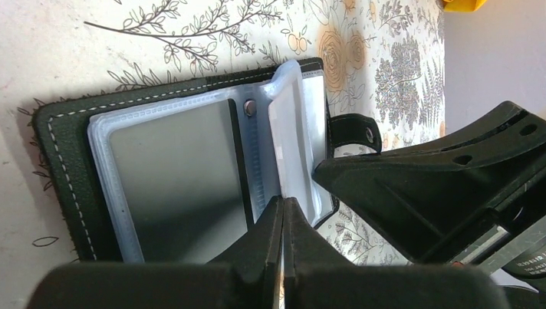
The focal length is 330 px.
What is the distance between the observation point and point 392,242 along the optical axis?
19.2 centimetres

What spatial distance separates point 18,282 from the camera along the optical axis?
9.3 centimetres

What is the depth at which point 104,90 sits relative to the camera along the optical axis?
0.358 feet

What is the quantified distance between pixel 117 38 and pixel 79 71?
0.018 meters

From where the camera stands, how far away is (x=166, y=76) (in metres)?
0.126

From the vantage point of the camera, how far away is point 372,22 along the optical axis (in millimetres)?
277

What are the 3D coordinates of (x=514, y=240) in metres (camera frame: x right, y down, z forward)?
(0.121, 0.043, 0.157)

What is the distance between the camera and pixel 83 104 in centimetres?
10.0

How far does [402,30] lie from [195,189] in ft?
1.010

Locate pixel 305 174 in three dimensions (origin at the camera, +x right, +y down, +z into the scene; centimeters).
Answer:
(1.9, 1.1, 18.5)

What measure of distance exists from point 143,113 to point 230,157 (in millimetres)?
43

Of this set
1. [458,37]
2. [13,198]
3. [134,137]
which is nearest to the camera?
[13,198]

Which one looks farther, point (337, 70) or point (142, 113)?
point (337, 70)

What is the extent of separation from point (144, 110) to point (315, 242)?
7.3 centimetres

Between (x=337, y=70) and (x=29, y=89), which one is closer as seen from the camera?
(x=29, y=89)

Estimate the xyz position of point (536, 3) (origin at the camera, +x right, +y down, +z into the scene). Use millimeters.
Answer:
(381, -219, 458)

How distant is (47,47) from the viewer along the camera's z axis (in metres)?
0.097

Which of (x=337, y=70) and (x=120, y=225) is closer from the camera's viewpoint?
(x=120, y=225)

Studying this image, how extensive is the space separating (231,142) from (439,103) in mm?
442

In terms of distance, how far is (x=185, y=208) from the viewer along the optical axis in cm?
12.8

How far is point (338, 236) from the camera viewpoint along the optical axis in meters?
0.242

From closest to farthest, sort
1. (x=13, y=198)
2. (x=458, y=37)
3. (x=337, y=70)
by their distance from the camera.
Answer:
(x=13, y=198) < (x=337, y=70) < (x=458, y=37)
